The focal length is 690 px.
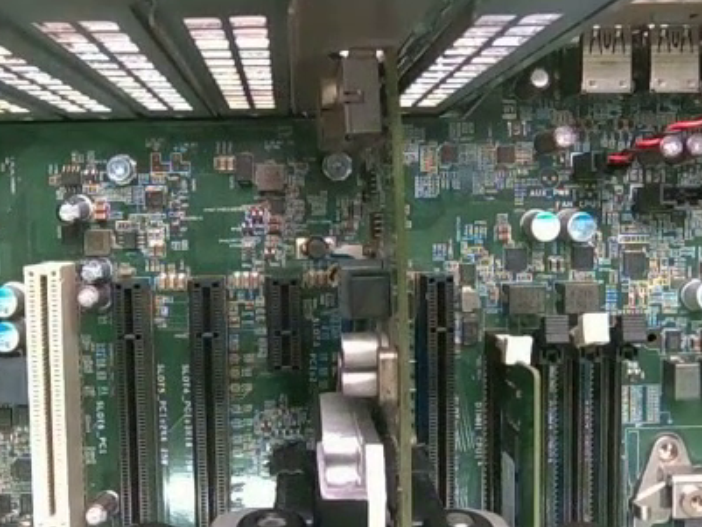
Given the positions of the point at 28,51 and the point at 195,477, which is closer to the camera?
the point at 28,51

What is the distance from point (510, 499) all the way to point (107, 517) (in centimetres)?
10.8

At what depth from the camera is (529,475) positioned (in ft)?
0.566

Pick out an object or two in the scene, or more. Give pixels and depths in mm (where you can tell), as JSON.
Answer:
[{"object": "green motherboard", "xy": [209, 188], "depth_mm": 186}, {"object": "gpu", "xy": [396, 251]}]

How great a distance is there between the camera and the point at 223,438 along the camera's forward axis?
189mm

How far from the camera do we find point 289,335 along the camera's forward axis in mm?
184

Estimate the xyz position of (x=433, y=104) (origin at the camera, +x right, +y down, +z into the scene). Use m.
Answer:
(0.021, -0.040, 0.174)

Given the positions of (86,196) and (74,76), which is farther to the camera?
(86,196)

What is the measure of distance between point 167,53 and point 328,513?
0.262 feet

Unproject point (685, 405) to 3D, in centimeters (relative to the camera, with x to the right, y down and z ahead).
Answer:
(9.5, 4.0, 20.1)

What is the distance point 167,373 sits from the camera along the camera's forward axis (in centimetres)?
18.8

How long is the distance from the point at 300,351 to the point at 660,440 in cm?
10.6

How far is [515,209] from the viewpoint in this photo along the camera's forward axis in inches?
7.61

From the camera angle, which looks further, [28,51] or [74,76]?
[74,76]

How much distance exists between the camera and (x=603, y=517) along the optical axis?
198mm

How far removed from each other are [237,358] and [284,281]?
26mm

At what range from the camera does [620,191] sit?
7.69 inches

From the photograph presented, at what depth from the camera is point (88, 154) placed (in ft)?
0.598
